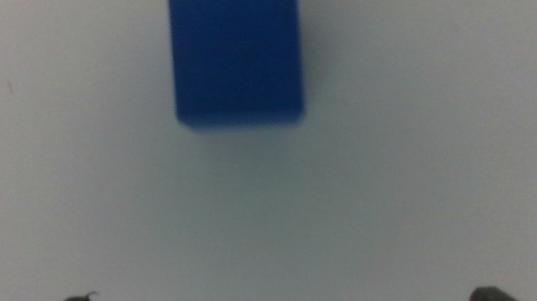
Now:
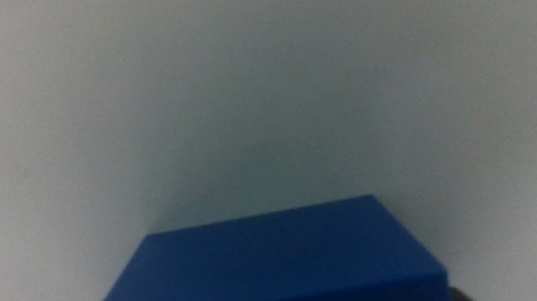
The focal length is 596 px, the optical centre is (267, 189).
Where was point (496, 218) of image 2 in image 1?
[349, 45]
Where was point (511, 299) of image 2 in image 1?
[353, 89]
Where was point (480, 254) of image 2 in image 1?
[339, 63]
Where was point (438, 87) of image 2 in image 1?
out of view
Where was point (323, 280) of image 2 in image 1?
[245, 0]
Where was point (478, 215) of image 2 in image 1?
[340, 42]
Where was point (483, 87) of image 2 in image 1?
out of view
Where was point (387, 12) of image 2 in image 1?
out of view
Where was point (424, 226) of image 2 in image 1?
[312, 44]
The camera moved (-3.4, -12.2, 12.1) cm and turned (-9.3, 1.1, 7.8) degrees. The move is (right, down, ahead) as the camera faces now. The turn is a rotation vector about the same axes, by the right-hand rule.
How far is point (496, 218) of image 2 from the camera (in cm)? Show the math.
In image 1: (349, 45)
Lens distortion: small
Corrected for the turn = (349, 45) rotated by (9.3, -1.1, -7.8) degrees = (313, -72)
Disparity in y = -72 - 218 = -290 px
Pixels from centre = -72 - 189 = -261 px
Depth = (focal length × move down - pixels from centre × move ahead) / disparity = (596 × (-12.2) - (-261) × 12.1) / (-290) = (-7271.2 - (-3158.1)) / (-290) = -4113.1 / (-290) = 14.2 cm
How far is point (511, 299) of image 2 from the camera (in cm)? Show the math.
In image 1: (353, 89)
Lens distortion: small
Corrected for the turn = (353, 89) rotated by (9.3, -1.1, -7.8) degrees = (323, -24)
Disparity in y = -24 - 299 = -323 px
Pixels from centre = -24 - 189 = -213 px
Depth = (focal length × move down - pixels from centre × move ahead) / disparity = (596 × (-12.2) - (-213) × 12.1) / (-323) = (-7271.2 - (-2577.3)) / (-323) = -4693.9 / (-323) = 14.5 cm
